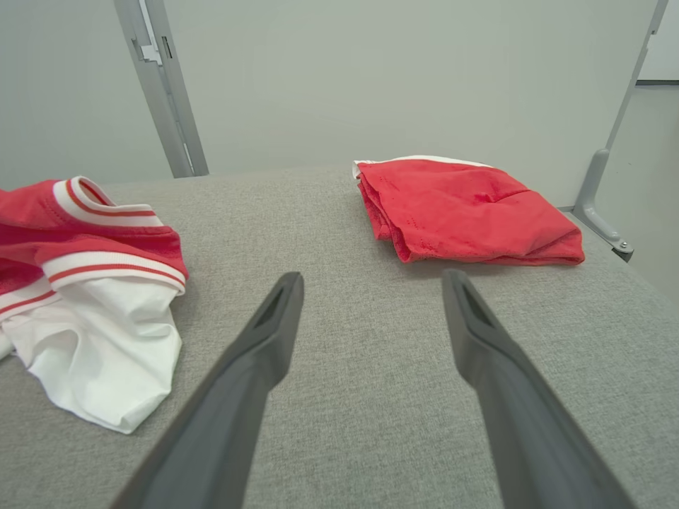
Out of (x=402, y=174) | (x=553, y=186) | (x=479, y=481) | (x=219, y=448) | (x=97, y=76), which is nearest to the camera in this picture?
(x=219, y=448)

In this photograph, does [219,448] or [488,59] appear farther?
[488,59]

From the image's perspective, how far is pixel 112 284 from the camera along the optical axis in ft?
0.660

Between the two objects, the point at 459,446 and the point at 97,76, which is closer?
the point at 459,446

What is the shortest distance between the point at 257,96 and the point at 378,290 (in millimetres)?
529

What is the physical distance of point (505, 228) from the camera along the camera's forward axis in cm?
27.0

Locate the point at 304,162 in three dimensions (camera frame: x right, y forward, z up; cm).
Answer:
(-7.1, 72.6, 19.0)

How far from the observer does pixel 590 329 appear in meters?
0.229

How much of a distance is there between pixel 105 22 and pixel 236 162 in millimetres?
293

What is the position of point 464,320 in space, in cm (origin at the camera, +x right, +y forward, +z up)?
(3.2, 8.7, -1.7)

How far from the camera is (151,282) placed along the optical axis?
0.212 m

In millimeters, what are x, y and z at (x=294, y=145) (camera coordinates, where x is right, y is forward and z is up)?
(-89, 703, 218)

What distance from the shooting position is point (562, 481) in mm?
52

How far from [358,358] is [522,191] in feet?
0.750

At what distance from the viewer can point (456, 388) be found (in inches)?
7.76

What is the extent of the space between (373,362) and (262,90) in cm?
58.1

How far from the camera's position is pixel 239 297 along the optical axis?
0.252m

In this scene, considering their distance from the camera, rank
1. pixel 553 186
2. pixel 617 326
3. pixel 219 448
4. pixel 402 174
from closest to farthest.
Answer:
pixel 219 448, pixel 617 326, pixel 402 174, pixel 553 186

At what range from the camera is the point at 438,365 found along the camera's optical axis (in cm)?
20.8

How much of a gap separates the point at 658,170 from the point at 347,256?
6.776ft

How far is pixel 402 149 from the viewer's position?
2.434ft

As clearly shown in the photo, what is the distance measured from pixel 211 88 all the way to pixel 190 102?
4.6cm

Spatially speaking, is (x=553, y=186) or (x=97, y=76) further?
(x=553, y=186)
